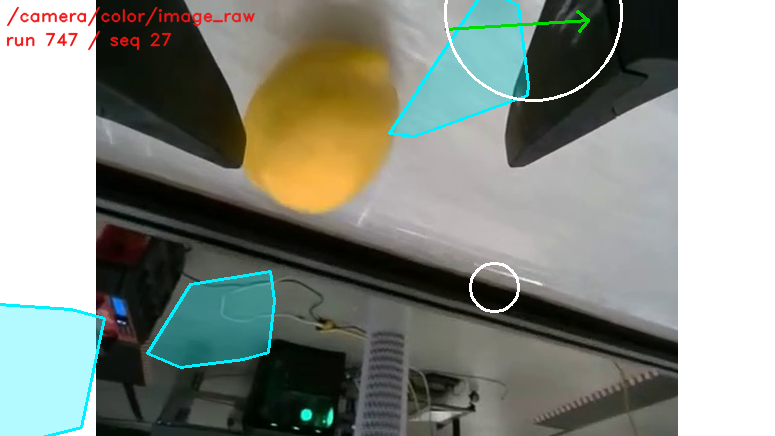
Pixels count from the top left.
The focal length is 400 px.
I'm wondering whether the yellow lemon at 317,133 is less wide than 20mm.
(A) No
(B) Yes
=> A
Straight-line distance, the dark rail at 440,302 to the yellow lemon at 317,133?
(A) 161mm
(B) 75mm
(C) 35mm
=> A
